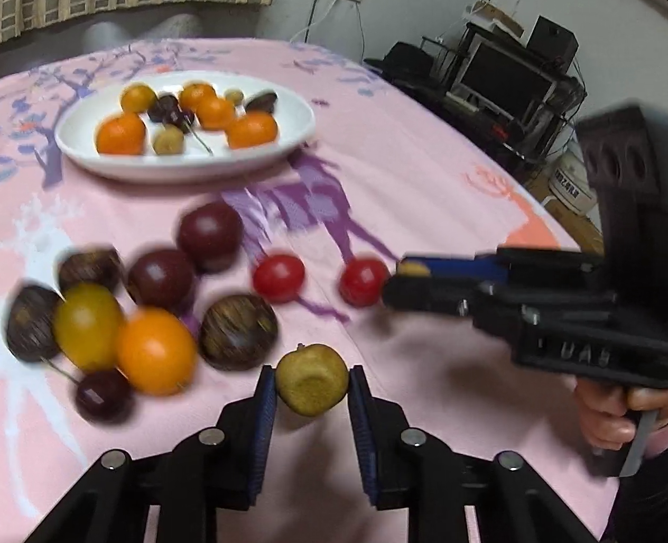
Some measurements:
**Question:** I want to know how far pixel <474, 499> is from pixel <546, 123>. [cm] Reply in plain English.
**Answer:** From pixel <474, 499> to pixel <546, 123> it is 146.8 centimeters.

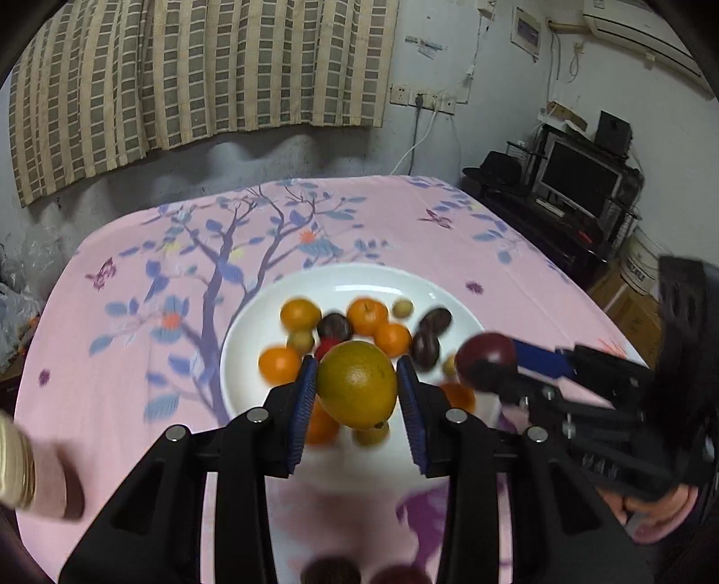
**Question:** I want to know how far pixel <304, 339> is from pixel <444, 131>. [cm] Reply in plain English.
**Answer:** From pixel <304, 339> to pixel <444, 131> it is 119.4 centimeters.

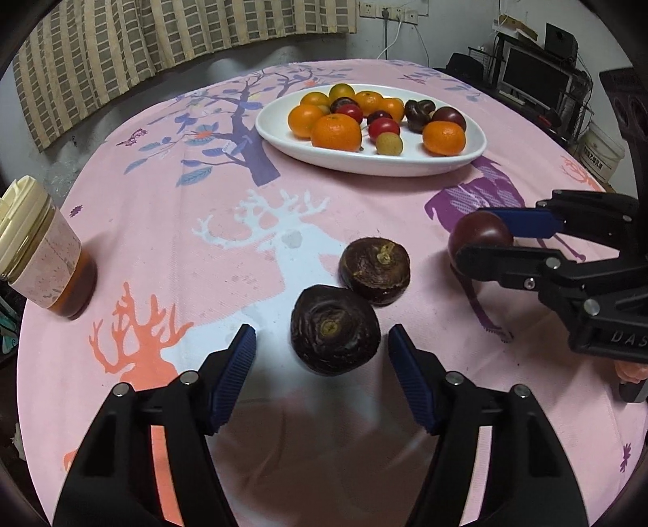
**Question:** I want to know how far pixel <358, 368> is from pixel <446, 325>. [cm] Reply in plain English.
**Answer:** From pixel <358, 368> to pixel <446, 325> it is 5.8 centimeters.

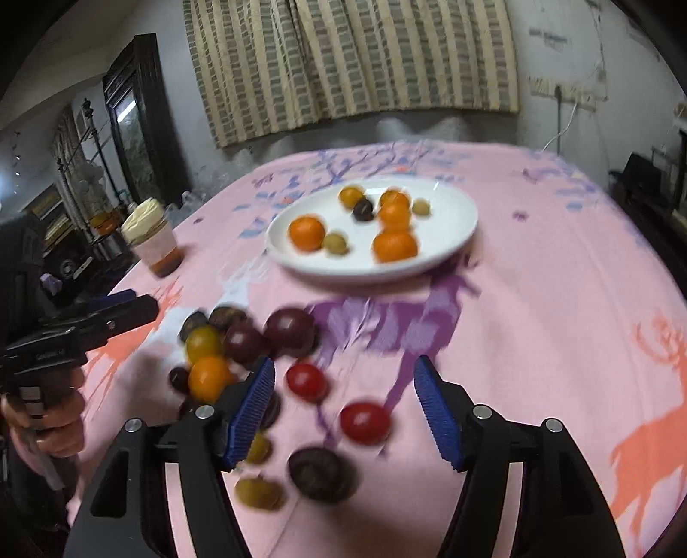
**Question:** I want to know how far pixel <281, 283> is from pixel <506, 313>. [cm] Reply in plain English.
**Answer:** From pixel <281, 283> to pixel <506, 313> it is 22.6 centimeters.

